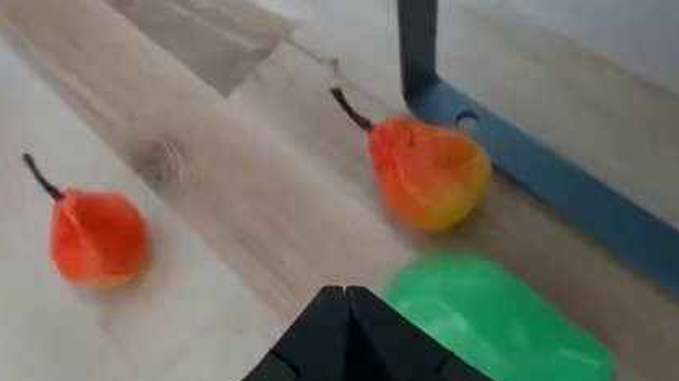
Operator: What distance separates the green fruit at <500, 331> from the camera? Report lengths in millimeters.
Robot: It's 130 millimeters away.
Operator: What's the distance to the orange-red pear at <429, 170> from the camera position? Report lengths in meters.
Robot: I'd say 0.146 meters.
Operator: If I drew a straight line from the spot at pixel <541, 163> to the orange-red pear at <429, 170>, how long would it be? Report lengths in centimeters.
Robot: I'd say 4.2 centimeters.
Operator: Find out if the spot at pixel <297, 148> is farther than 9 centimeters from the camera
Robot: yes
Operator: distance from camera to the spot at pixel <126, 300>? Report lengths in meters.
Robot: It's about 0.170 meters away.
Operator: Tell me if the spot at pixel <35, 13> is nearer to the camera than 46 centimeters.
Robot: yes
